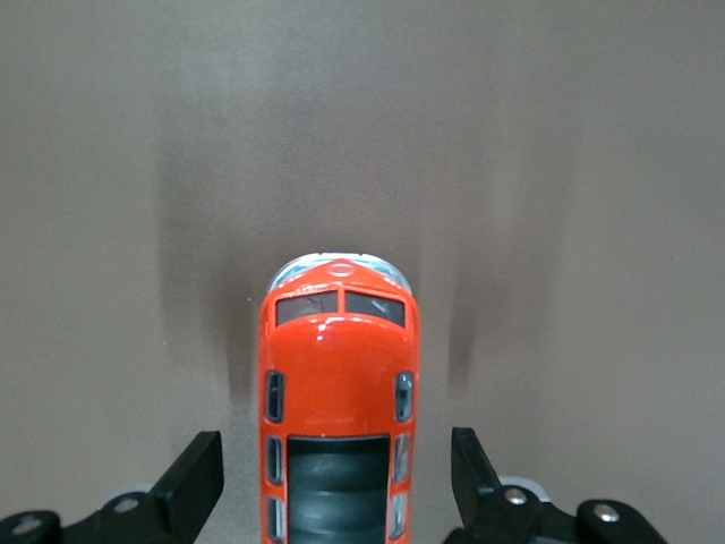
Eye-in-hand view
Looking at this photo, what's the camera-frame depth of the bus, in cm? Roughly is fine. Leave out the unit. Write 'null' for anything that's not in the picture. 11
